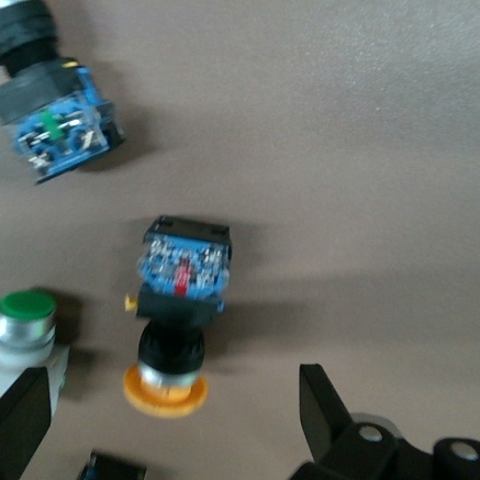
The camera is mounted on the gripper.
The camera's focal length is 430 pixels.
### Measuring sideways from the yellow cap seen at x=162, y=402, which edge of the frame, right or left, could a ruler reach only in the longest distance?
right

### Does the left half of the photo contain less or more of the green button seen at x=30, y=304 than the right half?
more

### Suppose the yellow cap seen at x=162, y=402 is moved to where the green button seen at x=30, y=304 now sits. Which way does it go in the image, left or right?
left

